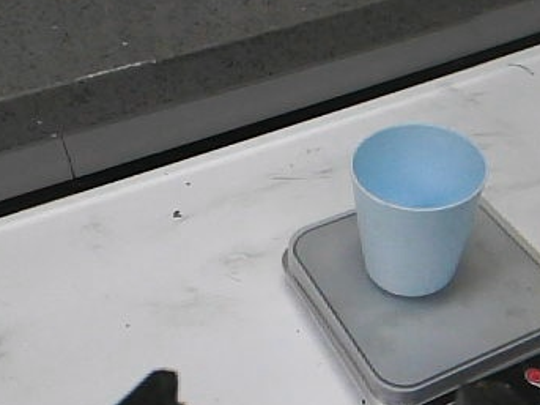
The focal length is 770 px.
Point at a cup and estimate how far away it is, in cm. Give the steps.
Position in the image: (417, 174)
Edge pixels: (419, 125), (419, 295)
Span in pixels = 295 - 125 = 170 px
Actual span ≈ 9.9 cm
Distance from the camera = focal length × actual span / span in pixels = 770 × 9.9 / 170 = 44.8 cm
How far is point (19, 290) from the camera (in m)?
0.522
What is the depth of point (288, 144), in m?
0.634
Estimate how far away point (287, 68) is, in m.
0.609
